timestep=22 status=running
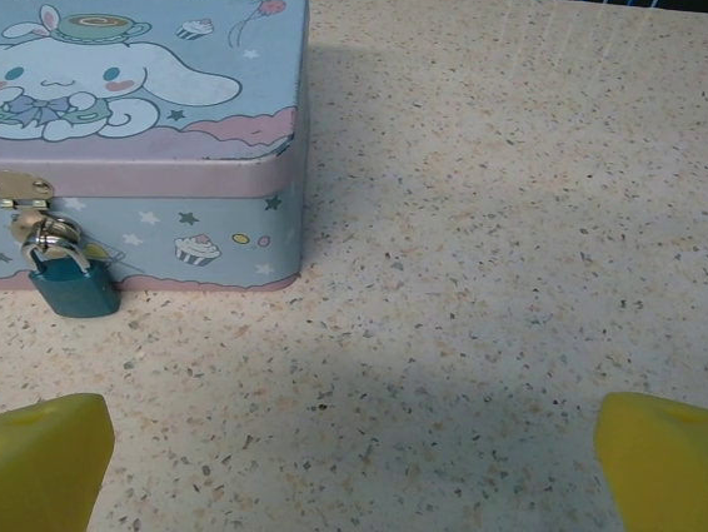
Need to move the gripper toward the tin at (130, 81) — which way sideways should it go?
Left
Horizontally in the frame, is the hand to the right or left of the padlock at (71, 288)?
Right
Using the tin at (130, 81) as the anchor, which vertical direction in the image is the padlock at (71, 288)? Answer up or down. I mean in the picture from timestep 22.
Down
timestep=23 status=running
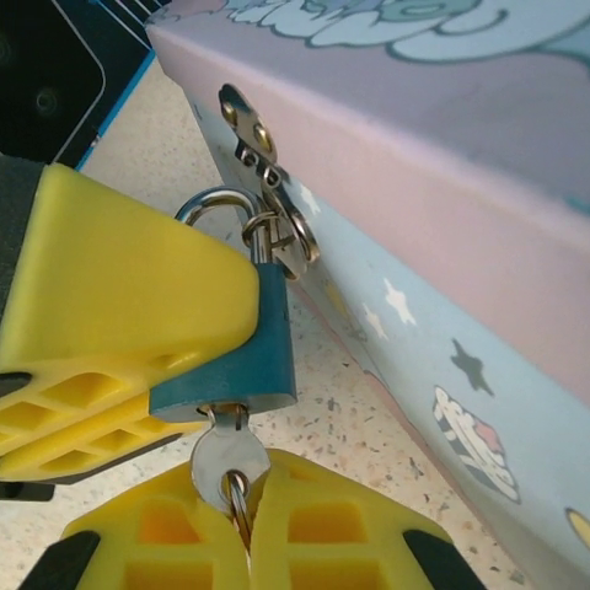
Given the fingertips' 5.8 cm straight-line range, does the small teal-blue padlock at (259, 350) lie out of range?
No
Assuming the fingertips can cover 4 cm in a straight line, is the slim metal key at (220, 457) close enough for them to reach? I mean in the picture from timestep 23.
Yes
